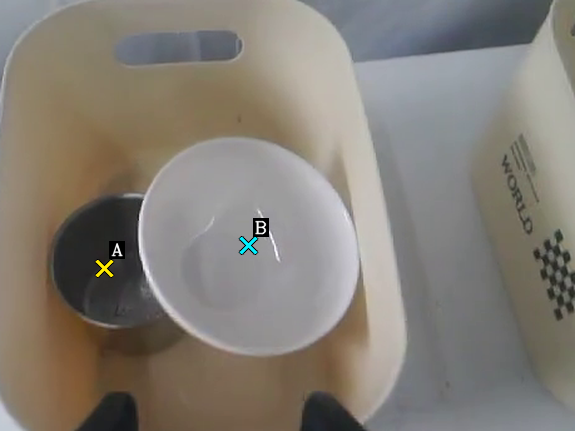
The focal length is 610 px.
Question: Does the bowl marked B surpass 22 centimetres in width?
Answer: no

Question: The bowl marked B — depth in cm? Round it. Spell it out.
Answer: thirty-two centimetres

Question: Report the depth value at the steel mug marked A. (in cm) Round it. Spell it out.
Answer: forty-one centimetres

